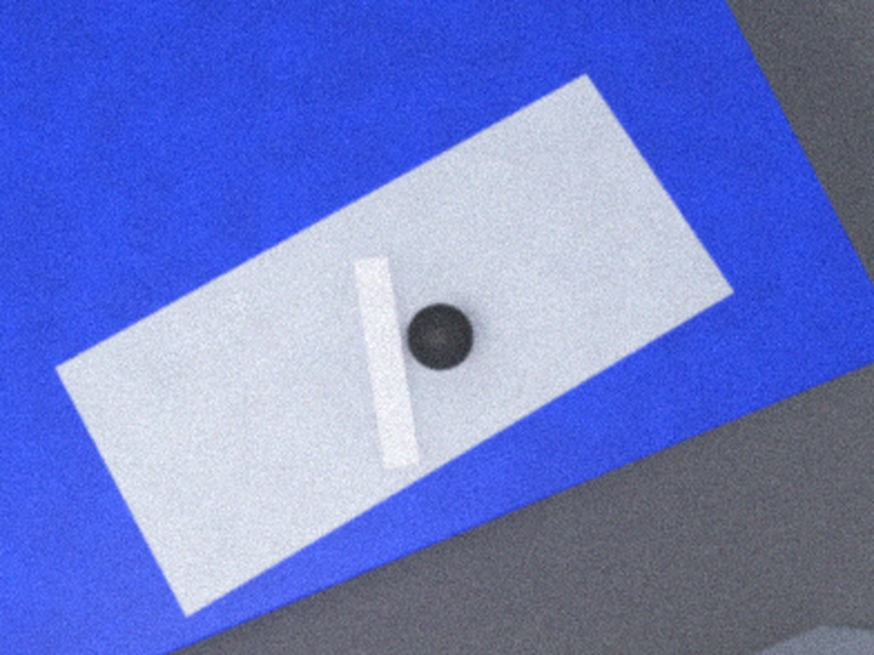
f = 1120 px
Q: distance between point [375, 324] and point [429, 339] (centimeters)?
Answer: 8
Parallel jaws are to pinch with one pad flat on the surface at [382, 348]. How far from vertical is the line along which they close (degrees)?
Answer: 0
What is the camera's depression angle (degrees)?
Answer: 77
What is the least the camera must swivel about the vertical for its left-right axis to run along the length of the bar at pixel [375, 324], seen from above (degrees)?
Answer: 81
